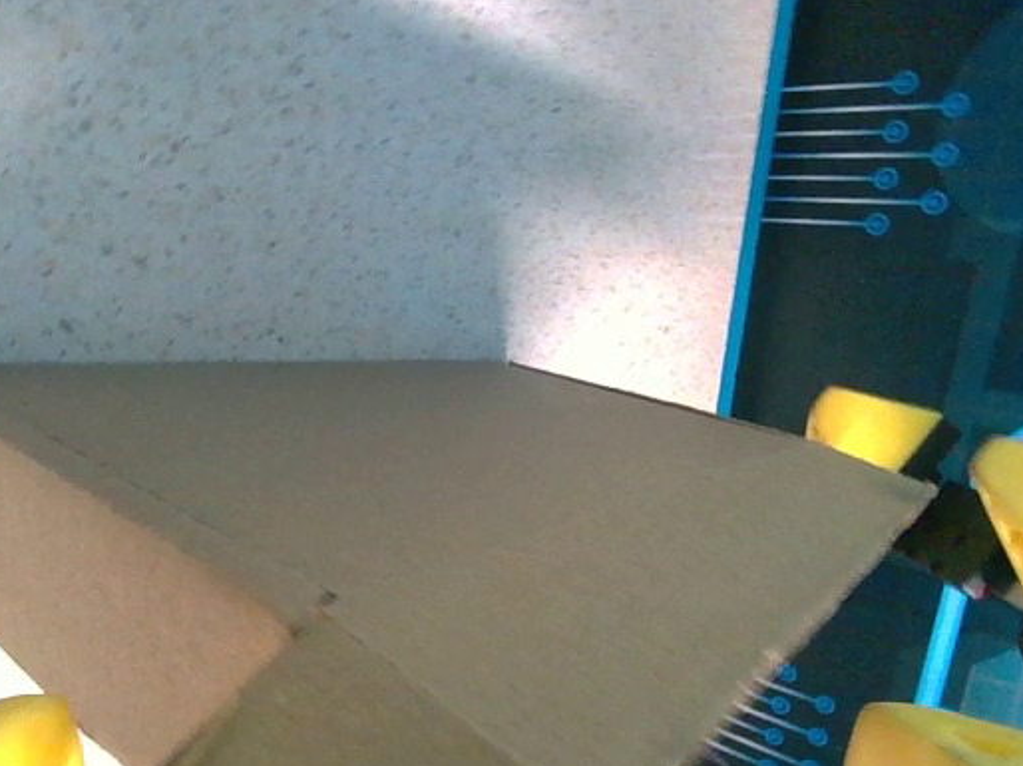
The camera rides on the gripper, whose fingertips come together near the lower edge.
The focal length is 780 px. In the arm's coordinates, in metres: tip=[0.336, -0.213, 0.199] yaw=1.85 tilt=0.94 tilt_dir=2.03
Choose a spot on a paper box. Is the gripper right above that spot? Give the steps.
Paper box: pixel (470, 540)
Going straight down, the gripper lands at: (380, 701)
Gap right in the picture ≈ 0.048 m
Gap up in the picture ≈ 0.000 m
Picture right, in the arm's axes = (cos(yaw), sin(yaw)) = (cos(1.85), sin(1.85)) = (-0.276, 0.961)
Picture up, in the arm's axes = (-sin(yaw), cos(yaw)) = (-0.961, -0.276)
Move = gap right × picture right + gap up × picture up = 0.048 × (-0.276, 0.961) + 0.000 × (-0.961, -0.276) = (-0.013, 0.046) m
Target = tip + move = (0.336, -0.213) + (-0.013, 0.046) = (0.323, -0.167) m
Distance to move = √((-0.013)² + 0.046²) = 0.048 m
Lined up (within 0.02 m)? 0.048 ≥ 0.02, so no
